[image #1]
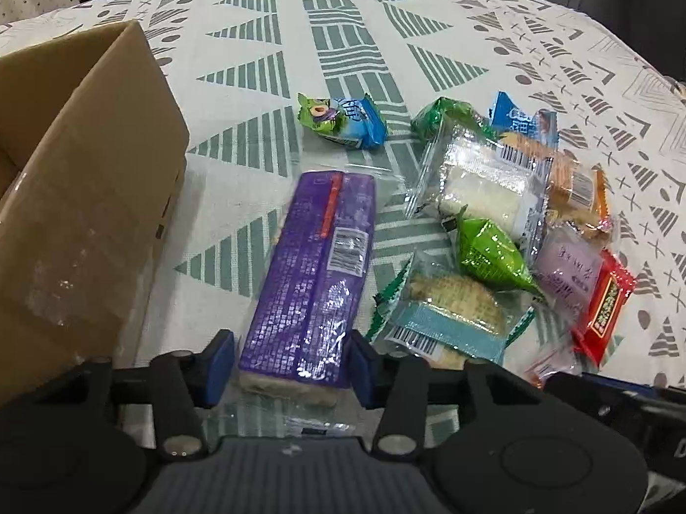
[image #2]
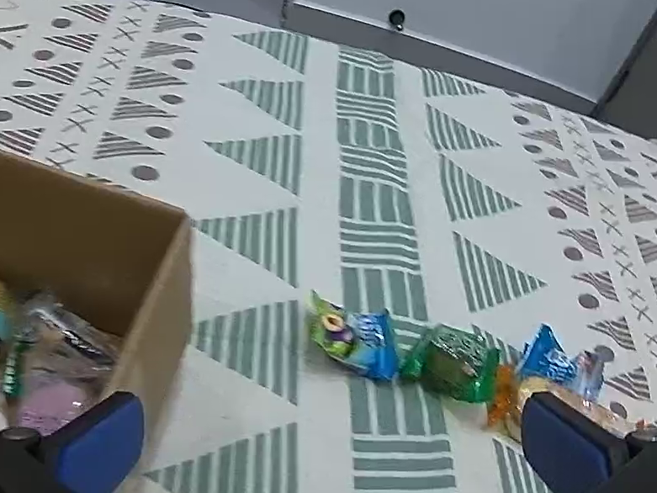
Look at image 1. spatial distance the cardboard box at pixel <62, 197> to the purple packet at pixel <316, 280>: 98 millimeters
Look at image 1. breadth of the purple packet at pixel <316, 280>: 40 millimeters
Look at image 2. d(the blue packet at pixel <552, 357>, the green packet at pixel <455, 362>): 69 millimeters
